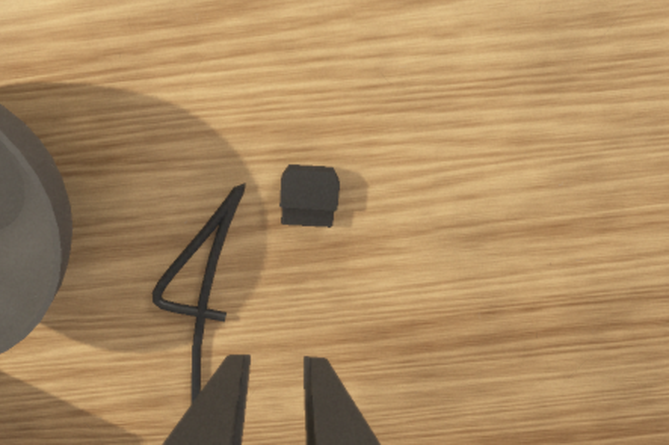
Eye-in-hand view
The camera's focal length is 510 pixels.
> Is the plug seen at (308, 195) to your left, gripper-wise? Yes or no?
No
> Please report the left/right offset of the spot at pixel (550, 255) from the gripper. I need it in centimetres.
Right by 14.7 centimetres
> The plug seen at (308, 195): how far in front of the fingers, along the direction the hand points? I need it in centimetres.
11.3 centimetres
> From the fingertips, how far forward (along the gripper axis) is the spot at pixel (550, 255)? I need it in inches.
4.9 inches
